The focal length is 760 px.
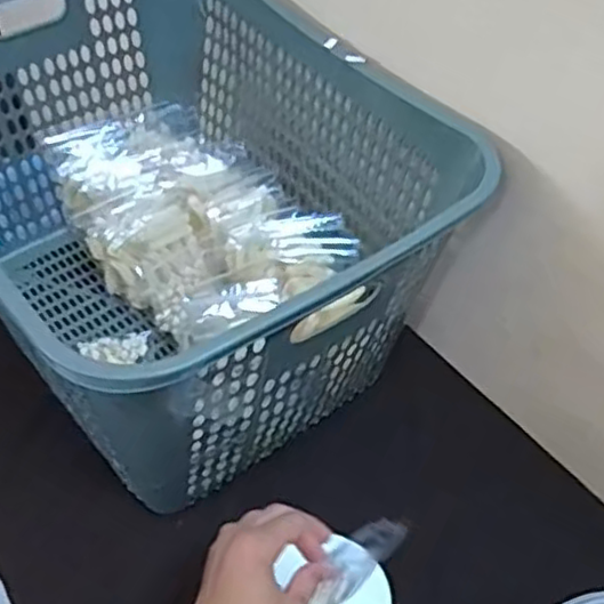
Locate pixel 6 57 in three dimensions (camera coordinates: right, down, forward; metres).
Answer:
(-0.346, -0.286, 0.890)

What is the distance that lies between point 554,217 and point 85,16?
598 millimetres

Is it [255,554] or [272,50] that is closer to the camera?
[255,554]

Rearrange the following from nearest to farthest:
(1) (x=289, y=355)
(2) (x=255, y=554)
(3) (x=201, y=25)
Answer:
1. (2) (x=255, y=554)
2. (1) (x=289, y=355)
3. (3) (x=201, y=25)

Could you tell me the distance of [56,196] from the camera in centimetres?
101.7

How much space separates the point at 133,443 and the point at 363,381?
12.85 inches

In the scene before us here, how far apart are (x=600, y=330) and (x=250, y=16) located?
51.7 centimetres

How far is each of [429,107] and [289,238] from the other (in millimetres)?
245

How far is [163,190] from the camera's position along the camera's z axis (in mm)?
953

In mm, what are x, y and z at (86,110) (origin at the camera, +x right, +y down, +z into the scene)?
(-281, -249, 990)

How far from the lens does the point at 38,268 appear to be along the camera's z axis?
3.294 ft

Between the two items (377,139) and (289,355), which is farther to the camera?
(377,139)

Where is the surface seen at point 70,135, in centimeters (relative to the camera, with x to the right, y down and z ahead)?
(-30.2, -21.7, 99.0)

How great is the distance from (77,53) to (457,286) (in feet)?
1.781

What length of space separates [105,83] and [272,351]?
1.814 feet

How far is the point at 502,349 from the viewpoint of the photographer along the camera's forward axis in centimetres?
81.8

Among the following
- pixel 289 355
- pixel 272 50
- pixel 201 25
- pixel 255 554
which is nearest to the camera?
pixel 255 554

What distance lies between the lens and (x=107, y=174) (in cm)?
96.9

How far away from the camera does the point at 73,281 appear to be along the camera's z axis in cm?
99.4

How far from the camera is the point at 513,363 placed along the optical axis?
812mm

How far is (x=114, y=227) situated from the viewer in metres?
0.903

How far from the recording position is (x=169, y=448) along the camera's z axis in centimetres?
64.9

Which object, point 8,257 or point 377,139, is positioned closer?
point 377,139
